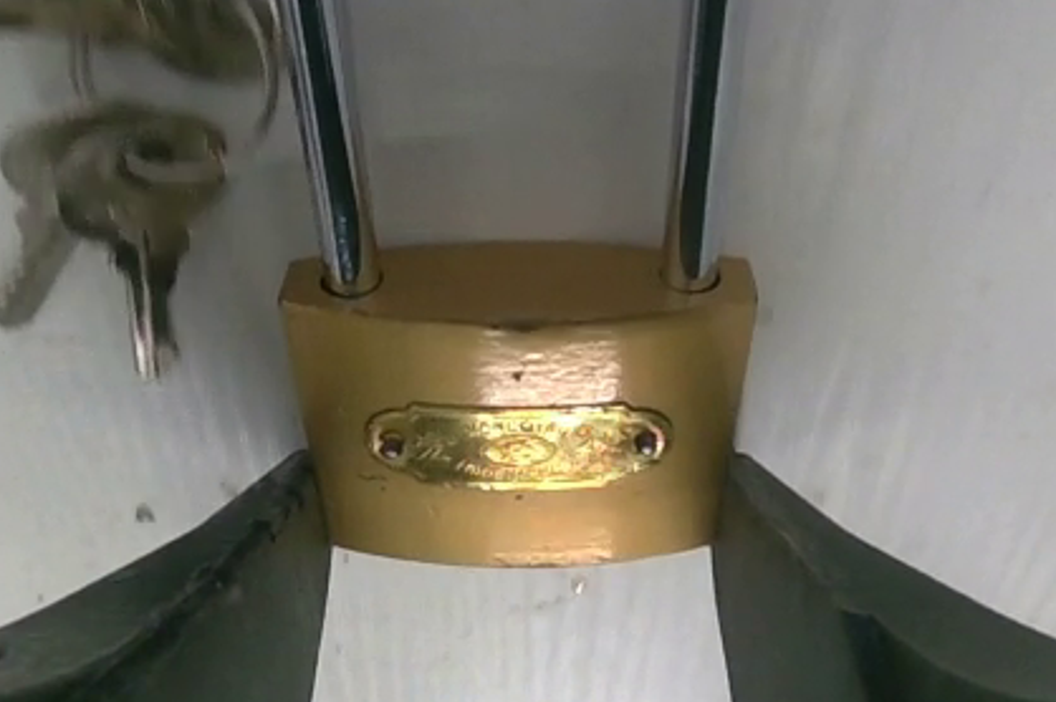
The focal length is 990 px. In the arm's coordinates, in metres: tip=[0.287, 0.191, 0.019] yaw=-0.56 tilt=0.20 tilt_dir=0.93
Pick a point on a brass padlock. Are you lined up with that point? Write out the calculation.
Brass padlock: pixel (521, 402)
Going straight down, the gripper lands at: (524, 474)
Gap right in the image ≈ 0.000 m
Gap up in the image ≈ 0.028 m
Image right, in the arm's axes = (cos(yaw), sin(yaw)) = (cos(-0.56), sin(-0.56)) = (0.847, -0.531)
Image up, in the arm's axes = (-sin(yaw), cos(yaw)) = (0.531, 0.847)
Move = gap right * image right + gap up * image up = 0.000 * (0.847, -0.531) + 0.028 * (0.531, 0.847) = (0.015, 0.024) m
Target = tip + move = (0.287, 0.191) + (0.015, 0.024) = (0.302, 0.215) m
Length of the move = sqrt(0.015^2 + 0.024^2) = 0.028 m
Lined up (within 0.02 m)? 0.028 >= 0.02, so no
